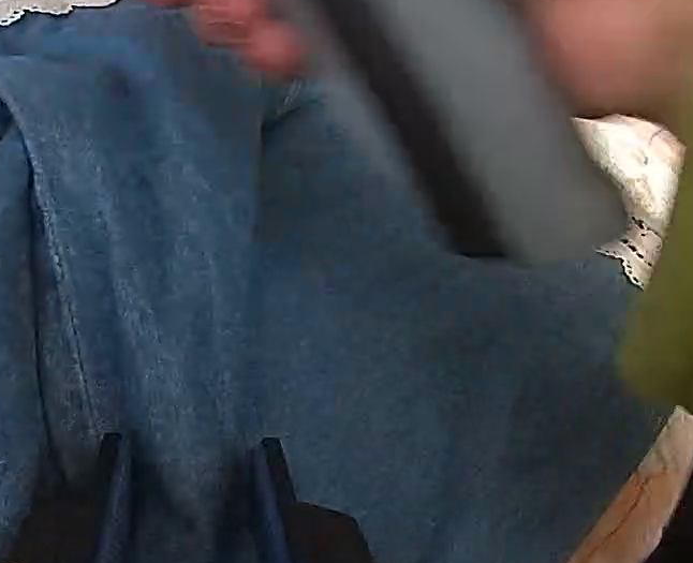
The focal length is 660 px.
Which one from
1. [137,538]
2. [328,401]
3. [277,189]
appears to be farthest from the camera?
[277,189]

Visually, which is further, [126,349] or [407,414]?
[407,414]

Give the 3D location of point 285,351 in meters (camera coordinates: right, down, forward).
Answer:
(-0.014, 0.016, 0.148)

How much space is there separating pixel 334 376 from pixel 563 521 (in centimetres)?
7.4

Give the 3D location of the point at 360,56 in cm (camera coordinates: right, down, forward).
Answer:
(0.4, -3.8, 10.9)

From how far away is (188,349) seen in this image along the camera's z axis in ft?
0.413

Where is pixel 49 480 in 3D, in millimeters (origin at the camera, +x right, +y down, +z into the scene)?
(-51, 35, 102)

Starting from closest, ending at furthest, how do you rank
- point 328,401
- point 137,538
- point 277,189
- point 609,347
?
point 137,538
point 328,401
point 277,189
point 609,347

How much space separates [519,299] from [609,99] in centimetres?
10.4

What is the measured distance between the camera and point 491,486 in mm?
152

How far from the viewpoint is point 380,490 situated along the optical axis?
0.137 metres

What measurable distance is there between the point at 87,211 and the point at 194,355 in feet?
0.124

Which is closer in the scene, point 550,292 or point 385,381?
point 385,381

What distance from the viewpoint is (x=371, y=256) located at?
182mm

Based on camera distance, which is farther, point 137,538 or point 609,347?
point 609,347

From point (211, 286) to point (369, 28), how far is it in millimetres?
64

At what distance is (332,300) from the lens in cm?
16.5

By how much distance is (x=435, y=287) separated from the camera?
18.6 centimetres

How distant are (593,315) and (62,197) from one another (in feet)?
0.563

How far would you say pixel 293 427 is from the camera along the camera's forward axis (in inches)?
5.39

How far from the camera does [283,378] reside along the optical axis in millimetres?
143

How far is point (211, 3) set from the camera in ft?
0.423

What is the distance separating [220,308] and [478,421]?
2.84 inches
